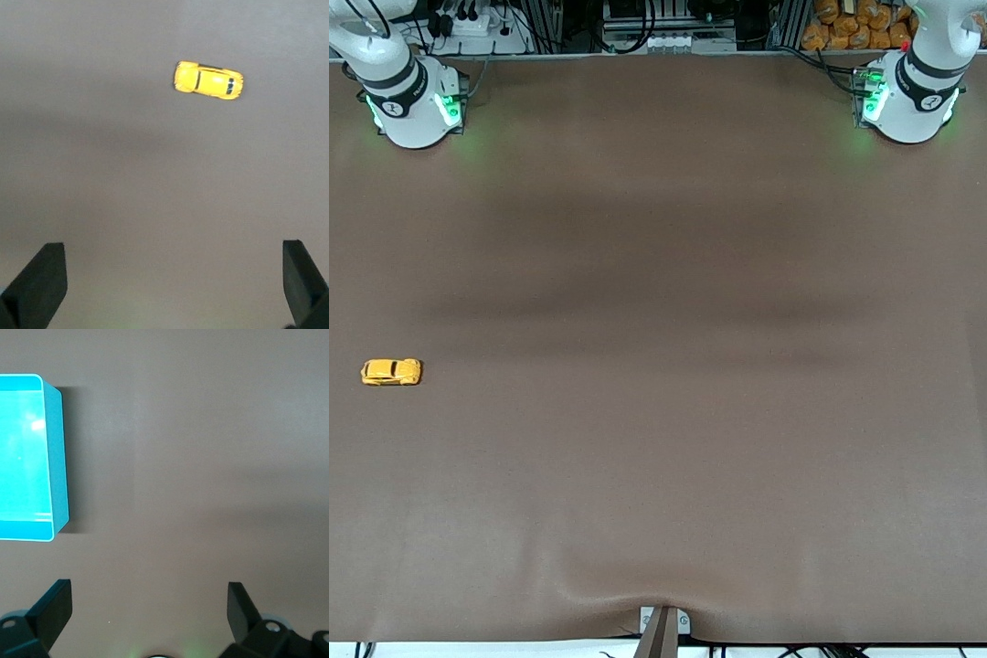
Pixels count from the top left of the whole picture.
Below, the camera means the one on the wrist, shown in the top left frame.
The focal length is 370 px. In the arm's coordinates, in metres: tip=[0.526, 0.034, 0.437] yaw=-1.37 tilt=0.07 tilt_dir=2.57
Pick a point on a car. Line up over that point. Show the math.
Car: at (208, 80)
Going straight down, the gripper lands at: (203, 104)
Gap right in the image ≈ 0.009 m
Gap up in the image ≈ 0.041 m
Image right, in the arm's axes = (cos(yaw), sin(yaw)) = (cos(-1.37), sin(-1.37)) = (0.199, -0.980)
Image up, in the arm's axes = (-sin(yaw), cos(yaw)) = (0.980, 0.199)
Move = gap right · image right + gap up · image up = 0.009 · (0.199, -0.980) + 0.041 · (0.980, 0.199) = (0.042, -0.001) m
Goal = tip + move = (0.526, 0.034) + (0.042, -0.001) = (0.568, 0.033) m
Distance to move = √(0.042² + (-0.001)²) = 0.042 m
Already lined up (within 0.02 m)? 0.042 ≥ 0.02, so no
